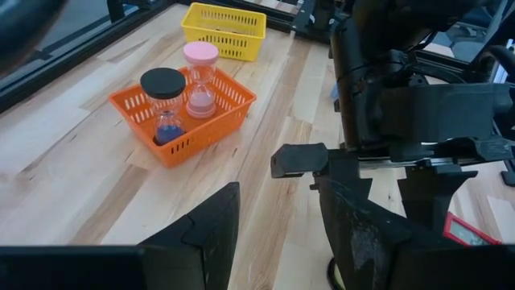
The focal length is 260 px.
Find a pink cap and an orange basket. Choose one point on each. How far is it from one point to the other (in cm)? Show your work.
Pink cap: at (201, 51), depth ≈ 32.6 cm
Orange basket: at (235, 97), depth ≈ 37.5 cm
Gap in the image plane ≈ 6.2 cm
Depth gap = 37.5 - 32.6 = 4.9 cm
Straight-line distance = √(gap in the image plane² + depth gap²) = √(6.2² + 4.9²) = 7.9 cm
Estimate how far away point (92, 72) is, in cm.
42.5
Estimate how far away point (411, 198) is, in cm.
21.9
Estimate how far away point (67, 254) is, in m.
0.034
